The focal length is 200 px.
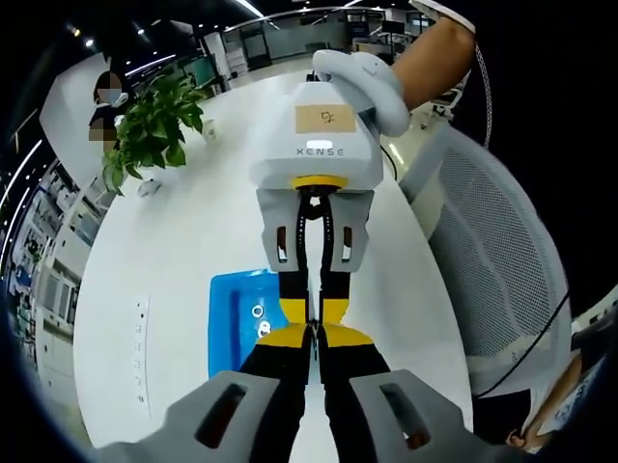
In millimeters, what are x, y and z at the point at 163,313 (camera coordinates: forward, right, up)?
(303, -299, -161)

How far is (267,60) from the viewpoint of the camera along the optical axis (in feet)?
13.881

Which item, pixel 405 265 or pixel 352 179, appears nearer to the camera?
pixel 352 179

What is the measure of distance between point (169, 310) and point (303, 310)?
328 mm

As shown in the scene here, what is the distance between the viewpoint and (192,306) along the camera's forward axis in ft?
1.007

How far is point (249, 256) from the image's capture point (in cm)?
34.9

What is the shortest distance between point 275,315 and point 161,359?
0.855ft

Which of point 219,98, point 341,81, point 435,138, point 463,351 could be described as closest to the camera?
point 341,81

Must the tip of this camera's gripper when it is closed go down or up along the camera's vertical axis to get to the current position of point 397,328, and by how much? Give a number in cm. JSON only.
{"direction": "down", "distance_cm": 7.6}

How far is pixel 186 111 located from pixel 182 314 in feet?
1.651

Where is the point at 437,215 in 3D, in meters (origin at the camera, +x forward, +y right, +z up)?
(0.344, 0.243, 0.033)

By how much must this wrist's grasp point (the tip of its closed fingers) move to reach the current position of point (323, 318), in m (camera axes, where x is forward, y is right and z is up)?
(0.037, 0.004, -0.010)

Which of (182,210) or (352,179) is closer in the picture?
(352,179)

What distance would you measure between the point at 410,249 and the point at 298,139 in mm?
297

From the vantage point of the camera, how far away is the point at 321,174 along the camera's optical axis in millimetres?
81

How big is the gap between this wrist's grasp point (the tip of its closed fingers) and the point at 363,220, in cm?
8.1

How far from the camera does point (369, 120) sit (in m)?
0.091

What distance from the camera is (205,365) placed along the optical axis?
244 millimetres

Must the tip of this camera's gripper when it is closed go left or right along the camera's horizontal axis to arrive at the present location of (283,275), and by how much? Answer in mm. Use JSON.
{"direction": "left", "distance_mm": 26}

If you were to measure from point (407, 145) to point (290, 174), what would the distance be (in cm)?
197.0

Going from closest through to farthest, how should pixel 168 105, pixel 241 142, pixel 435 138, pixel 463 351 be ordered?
pixel 463 351
pixel 435 138
pixel 168 105
pixel 241 142

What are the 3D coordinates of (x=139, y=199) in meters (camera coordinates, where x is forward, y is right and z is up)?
(0.564, -0.668, 0.129)

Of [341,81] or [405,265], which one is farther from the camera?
[405,265]

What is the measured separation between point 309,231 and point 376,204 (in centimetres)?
13.8

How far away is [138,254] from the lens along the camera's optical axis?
40.3 cm

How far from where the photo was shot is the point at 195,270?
0.348 m

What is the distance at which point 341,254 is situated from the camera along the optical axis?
14.8 centimetres
